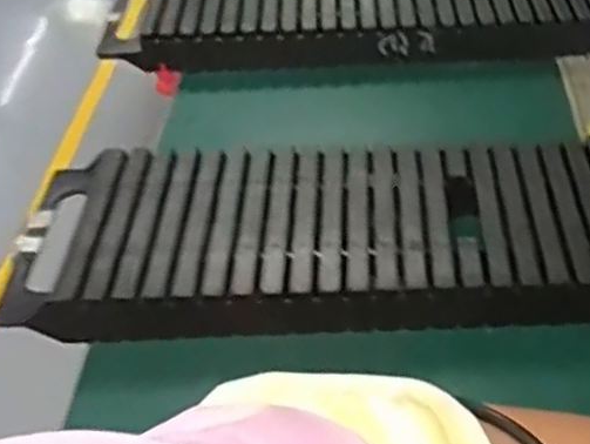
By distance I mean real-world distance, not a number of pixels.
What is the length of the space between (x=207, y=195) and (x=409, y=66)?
228 millimetres

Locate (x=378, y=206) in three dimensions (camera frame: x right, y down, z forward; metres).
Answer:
(0.049, -0.008, 0.456)

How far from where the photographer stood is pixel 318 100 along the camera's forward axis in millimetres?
619

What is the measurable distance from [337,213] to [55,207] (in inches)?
6.81

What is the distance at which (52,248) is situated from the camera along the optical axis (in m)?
0.471

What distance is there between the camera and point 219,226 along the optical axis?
449mm

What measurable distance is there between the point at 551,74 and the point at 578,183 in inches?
6.96

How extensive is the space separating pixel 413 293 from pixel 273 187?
0.387ft

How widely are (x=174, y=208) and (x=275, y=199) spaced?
2.27 inches

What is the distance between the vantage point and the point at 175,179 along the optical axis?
49.0 cm

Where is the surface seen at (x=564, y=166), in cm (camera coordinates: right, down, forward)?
(16.7, -3.5, 47.3)

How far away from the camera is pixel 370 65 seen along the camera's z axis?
0.626 metres

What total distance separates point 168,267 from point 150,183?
0.075 m

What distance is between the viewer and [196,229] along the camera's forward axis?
17.82 inches

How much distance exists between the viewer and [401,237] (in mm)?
434

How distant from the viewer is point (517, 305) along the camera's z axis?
15.77 inches

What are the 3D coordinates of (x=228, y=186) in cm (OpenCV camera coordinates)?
(-3.7, -1.9, 47.8)

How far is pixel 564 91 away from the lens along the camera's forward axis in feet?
1.961
